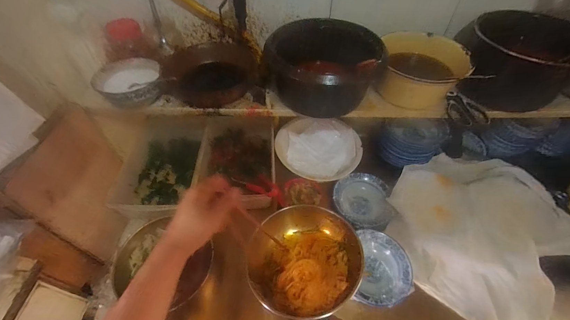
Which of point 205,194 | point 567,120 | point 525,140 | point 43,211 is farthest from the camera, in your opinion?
point 525,140

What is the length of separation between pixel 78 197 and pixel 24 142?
0.957ft

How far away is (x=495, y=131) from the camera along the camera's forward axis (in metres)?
0.792

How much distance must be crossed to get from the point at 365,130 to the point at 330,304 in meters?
0.628

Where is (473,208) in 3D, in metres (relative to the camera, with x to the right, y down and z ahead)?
(0.483, 0.123, 0.668)

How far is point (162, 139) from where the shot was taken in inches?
35.47

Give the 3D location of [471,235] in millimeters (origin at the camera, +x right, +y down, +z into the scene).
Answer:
(459, 185, 645)

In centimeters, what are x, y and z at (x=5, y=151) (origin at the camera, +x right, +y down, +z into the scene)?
(-32.9, -1.0, 30.9)

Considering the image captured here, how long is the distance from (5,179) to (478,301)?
98.5 centimetres

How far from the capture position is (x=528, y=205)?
2.169 ft

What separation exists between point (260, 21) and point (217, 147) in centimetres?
38.8

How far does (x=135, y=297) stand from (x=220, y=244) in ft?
1.387

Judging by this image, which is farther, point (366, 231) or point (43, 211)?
point (366, 231)

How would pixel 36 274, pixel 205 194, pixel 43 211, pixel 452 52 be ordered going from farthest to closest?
pixel 452 52
pixel 43 211
pixel 36 274
pixel 205 194

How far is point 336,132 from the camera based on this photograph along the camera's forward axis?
0.864 metres

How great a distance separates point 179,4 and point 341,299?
0.701m

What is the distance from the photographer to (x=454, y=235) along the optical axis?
643mm

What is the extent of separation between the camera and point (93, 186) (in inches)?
24.29

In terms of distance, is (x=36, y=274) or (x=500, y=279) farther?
(x=500, y=279)

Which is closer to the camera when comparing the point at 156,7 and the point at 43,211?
the point at 43,211

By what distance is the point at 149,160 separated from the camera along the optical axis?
2.755 feet

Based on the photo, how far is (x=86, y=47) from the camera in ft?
1.855

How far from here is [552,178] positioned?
0.829 m
